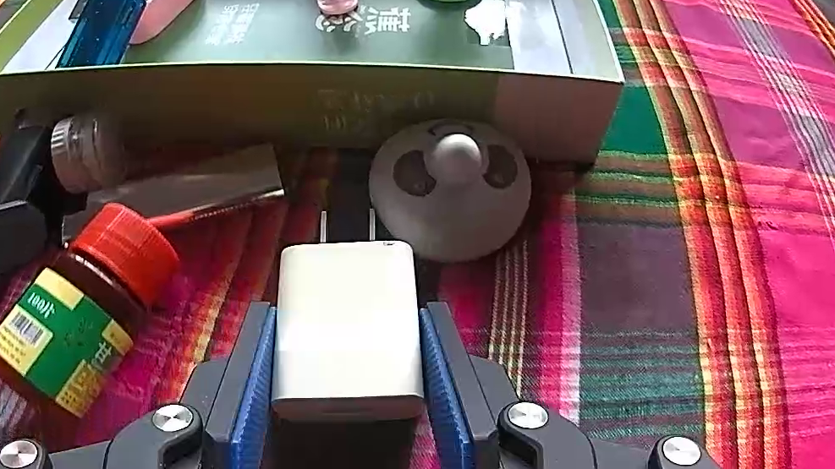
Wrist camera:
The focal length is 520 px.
Copying the photo's arrangement of the bottle at (75, 320) and the white charger onto a shelf, which side would the bottle at (75, 320) occupy, left or right?
left

To place a cup beside the white charger on the side away from the bottle at (75, 320), should it go left or right of the white charger in the image?
right

